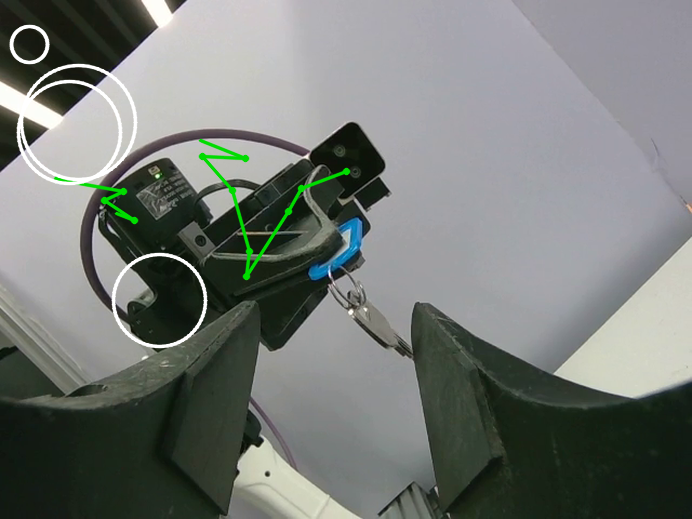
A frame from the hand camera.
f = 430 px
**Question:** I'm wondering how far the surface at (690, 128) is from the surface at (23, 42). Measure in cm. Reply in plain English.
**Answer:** The distance of the surface at (23, 42) from the surface at (690, 128) is about 257.5cm.

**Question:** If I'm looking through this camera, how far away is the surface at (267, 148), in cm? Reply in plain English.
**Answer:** The surface at (267, 148) appears at a camera distance of 74.7cm.

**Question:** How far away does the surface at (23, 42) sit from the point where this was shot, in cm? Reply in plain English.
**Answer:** Along the camera's viewing axis, the surface at (23, 42) is 198.4cm out.

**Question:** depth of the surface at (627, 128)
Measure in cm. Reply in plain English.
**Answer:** The distance from the camera to the surface at (627, 128) comes out to 79.2cm.

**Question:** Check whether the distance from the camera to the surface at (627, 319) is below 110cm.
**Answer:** Yes

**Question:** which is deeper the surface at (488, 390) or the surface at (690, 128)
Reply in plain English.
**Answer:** In this photo, of the surface at (488, 390) and the surface at (690, 128), the more distant one is the surface at (690, 128).

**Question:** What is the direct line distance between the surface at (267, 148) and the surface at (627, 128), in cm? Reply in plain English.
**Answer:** Measured in 3D, the distance from the surface at (267, 148) to the surface at (627, 128) is 67.1cm.

